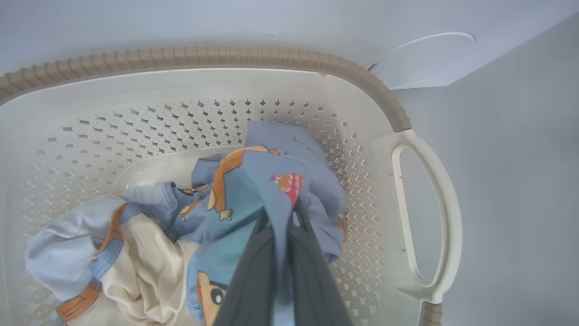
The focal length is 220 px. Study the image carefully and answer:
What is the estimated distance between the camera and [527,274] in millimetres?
321

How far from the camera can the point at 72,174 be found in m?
0.203

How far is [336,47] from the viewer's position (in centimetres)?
18.7

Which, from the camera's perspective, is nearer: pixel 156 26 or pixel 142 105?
pixel 156 26

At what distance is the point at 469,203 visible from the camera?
32.9 centimetres

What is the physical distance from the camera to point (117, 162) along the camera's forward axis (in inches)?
9.33

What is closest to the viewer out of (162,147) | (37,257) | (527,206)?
(37,257)

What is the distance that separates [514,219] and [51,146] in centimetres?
58.3

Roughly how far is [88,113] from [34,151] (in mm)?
51

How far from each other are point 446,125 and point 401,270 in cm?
27.8

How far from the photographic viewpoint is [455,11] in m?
0.165

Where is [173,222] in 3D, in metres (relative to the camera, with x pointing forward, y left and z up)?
(0.234, 0.118, -0.067)

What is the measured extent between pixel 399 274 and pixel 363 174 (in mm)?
82

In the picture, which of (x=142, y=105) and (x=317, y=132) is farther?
(x=317, y=132)

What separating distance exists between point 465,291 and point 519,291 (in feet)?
0.327

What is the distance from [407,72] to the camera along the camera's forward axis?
0.265 meters

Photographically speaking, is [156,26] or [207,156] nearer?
[156,26]

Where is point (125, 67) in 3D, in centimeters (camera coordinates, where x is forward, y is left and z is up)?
(14.4, 10.6, 6.0)

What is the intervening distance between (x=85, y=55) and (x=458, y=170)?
1.468 feet

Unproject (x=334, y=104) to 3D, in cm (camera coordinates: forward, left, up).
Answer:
(18.9, -4.0, 4.5)

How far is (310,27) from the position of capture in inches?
6.11

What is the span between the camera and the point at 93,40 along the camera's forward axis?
12.8cm

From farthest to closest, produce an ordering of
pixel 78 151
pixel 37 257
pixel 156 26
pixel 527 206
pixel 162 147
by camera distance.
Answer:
1. pixel 527 206
2. pixel 162 147
3. pixel 78 151
4. pixel 37 257
5. pixel 156 26
